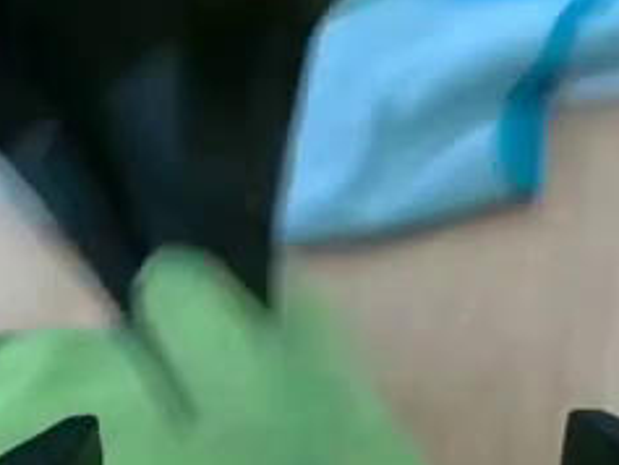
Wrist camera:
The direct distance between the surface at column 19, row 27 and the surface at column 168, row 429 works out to 5.8 inches.
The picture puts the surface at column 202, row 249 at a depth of 5.2 inches.
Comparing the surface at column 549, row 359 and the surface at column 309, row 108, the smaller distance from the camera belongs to the surface at column 549, row 359.
